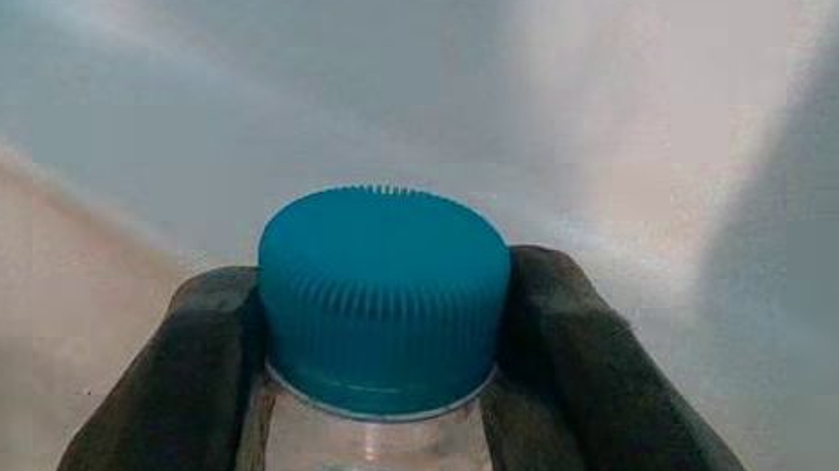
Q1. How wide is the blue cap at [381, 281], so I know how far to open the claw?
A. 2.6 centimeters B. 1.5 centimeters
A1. A

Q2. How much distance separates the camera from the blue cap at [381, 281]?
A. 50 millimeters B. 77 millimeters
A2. B

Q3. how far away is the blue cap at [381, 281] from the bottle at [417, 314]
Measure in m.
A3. 0.005 meters.

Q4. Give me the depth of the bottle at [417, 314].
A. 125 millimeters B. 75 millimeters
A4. B

